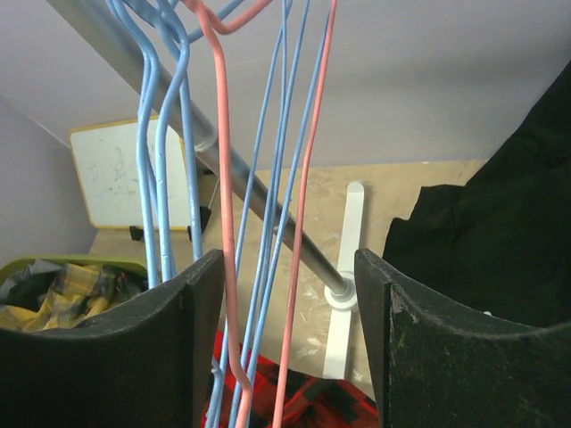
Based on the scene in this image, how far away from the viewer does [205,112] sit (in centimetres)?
59.6

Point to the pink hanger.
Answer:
(223,178)

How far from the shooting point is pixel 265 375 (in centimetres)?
41.2

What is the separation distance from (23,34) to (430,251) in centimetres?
67.8

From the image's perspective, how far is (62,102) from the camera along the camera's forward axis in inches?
25.28

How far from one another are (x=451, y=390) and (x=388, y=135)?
537 millimetres

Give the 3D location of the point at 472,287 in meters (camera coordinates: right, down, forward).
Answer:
(0.230, 0.087, 0.441)

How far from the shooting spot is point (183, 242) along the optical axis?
26.85 inches

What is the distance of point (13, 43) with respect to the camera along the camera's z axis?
537mm

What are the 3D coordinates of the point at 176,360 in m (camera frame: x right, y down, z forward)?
(-0.028, 0.035, 0.085)

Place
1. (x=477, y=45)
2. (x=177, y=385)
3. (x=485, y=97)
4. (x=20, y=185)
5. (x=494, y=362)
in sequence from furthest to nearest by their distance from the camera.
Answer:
1. (x=20, y=185)
2. (x=485, y=97)
3. (x=477, y=45)
4. (x=177, y=385)
5. (x=494, y=362)

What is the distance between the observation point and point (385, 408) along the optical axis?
0.326ft

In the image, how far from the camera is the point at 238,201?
0.687 meters

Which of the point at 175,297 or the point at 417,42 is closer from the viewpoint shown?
the point at 175,297

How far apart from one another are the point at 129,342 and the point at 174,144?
0.605 meters

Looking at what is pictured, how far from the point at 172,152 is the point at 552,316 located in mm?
597

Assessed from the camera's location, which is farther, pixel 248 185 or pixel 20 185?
pixel 20 185

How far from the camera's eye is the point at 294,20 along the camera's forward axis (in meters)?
0.417
